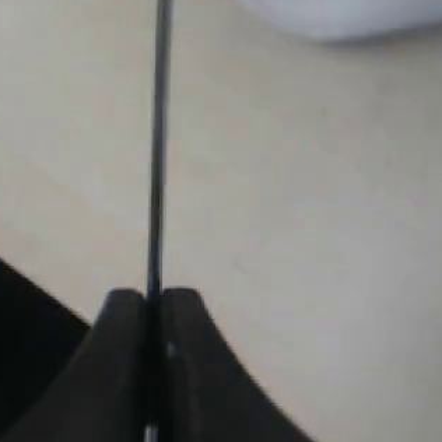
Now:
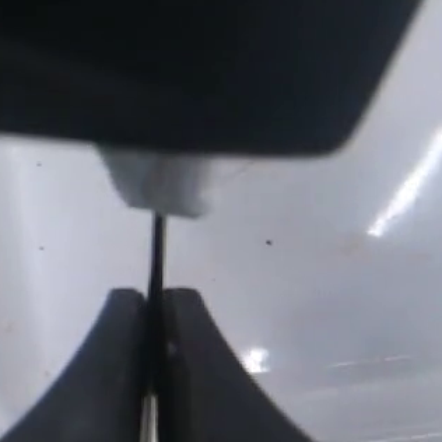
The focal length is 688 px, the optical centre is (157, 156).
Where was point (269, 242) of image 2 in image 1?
out of view
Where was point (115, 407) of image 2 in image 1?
on the gripper
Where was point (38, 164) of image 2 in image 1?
out of view
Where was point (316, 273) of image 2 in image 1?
out of view
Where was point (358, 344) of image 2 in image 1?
out of view
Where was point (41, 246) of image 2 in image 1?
out of view
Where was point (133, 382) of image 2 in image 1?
on the gripper
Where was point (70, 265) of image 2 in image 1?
out of view
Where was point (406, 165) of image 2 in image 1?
out of view
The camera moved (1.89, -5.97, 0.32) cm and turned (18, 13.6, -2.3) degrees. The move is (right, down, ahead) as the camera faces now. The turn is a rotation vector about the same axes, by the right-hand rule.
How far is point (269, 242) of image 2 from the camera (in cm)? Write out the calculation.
Same point in image 1: out of view, so can't triangulate
Depth by eye ≈ 17.8 cm
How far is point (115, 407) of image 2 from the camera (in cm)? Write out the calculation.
Same point in image 1: it moves with the camera, so can't triangulate
Depth by eye ≈ 8.0 cm
